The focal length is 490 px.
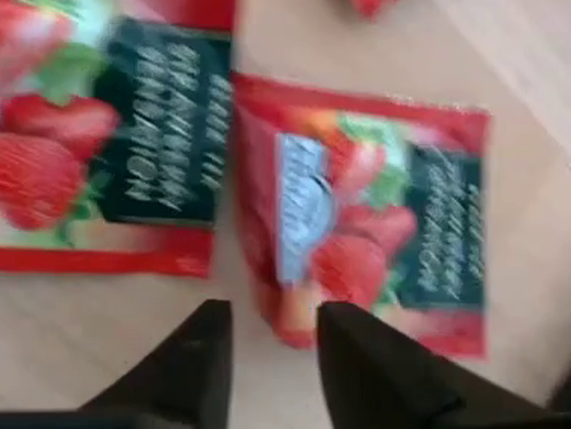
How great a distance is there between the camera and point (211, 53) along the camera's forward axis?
0.10 metres

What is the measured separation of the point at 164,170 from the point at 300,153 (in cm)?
3.2

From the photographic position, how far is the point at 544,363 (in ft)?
0.51

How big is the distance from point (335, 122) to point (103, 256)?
6.2cm

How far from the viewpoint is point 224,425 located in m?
0.09

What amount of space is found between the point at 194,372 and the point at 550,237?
0.412 ft

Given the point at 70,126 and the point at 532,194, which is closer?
the point at 70,126

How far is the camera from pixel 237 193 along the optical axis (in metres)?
0.11

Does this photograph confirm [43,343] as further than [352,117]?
No

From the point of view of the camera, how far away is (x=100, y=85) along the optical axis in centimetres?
9.4

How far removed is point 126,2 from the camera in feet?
0.31

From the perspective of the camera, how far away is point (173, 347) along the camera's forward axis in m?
0.07

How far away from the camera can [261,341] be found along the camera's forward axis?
0.394 feet

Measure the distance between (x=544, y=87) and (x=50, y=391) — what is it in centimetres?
15.5

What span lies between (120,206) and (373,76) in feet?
0.24

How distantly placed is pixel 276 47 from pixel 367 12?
2.3 cm

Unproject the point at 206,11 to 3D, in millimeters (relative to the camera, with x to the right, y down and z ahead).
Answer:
(-16, -41, 99)

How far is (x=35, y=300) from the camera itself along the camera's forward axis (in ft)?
0.33

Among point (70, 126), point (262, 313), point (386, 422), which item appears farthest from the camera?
point (262, 313)

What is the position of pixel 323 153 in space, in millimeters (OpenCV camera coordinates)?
(8, -14, 117)

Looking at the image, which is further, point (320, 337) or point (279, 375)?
point (279, 375)

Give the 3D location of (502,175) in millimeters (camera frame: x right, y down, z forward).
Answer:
(60, -11, 146)

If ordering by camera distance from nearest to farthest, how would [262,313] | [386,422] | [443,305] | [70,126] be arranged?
[386,422]
[70,126]
[262,313]
[443,305]
